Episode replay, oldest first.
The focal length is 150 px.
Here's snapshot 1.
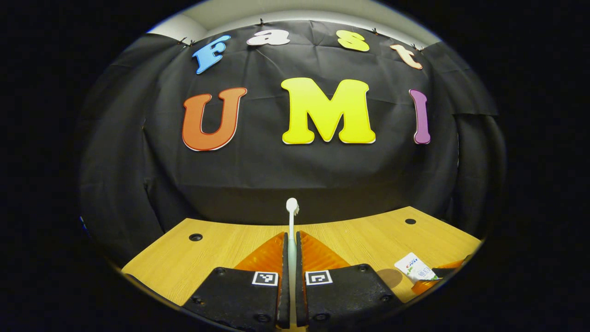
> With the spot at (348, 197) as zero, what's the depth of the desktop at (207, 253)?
-0.209 m
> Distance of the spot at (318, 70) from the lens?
0.469 m
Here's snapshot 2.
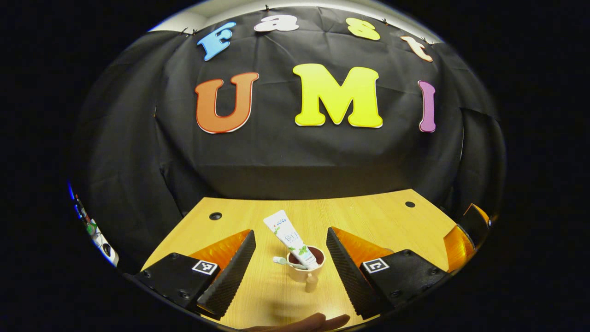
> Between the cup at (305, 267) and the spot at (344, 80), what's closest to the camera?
The cup at (305, 267)
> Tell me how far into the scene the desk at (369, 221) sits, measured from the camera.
0.426 m
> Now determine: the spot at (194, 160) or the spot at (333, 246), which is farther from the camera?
The spot at (194, 160)
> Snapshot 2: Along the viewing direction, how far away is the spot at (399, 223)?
0.383 m
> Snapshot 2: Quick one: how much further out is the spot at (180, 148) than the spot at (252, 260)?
0.221 m
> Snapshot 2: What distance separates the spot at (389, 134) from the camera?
0.489 m
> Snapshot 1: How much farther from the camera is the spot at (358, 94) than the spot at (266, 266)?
0.380 m
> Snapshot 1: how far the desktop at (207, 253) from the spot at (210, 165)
0.348 m
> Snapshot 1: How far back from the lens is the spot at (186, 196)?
0.485 m
